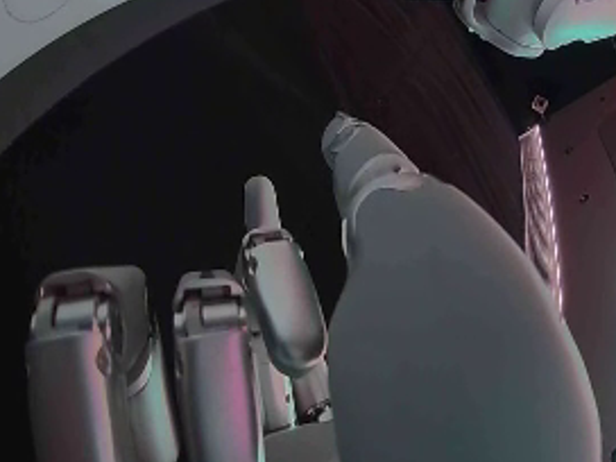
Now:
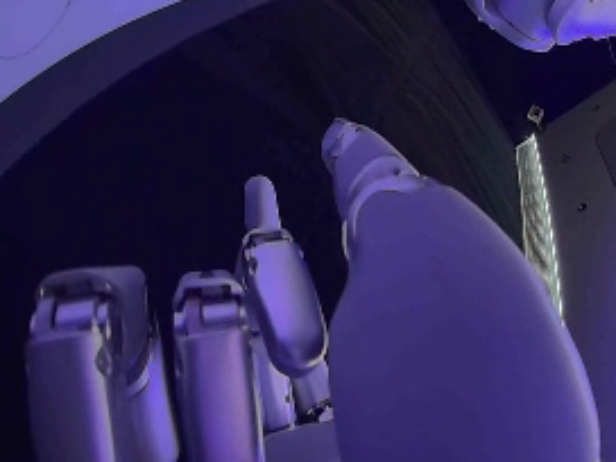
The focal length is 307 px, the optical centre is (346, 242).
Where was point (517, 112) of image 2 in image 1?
[521, 101]
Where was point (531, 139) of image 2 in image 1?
[534, 129]
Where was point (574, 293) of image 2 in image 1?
[574, 282]
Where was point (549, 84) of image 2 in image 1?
[552, 76]
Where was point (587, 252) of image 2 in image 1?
[588, 243]
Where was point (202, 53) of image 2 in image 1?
[210, 29]
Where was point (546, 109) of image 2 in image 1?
[551, 100]
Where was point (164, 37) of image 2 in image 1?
[173, 11]
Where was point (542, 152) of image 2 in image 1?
[545, 143]
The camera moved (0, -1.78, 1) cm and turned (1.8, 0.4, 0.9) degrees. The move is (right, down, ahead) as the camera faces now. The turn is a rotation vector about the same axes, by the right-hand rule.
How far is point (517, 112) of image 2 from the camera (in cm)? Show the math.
Match in image 1: (521, 101)
Lens distortion: too large to triangulate
Depth by eye ≈ 256.7 cm
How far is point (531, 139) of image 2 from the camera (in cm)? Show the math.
Match in image 1: (534, 129)
Lens distortion: too large to triangulate
Depth by eye ≈ 257.6 cm
